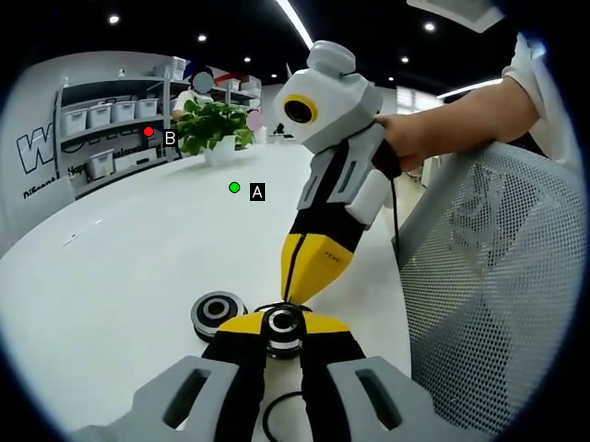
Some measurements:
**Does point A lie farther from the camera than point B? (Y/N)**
N

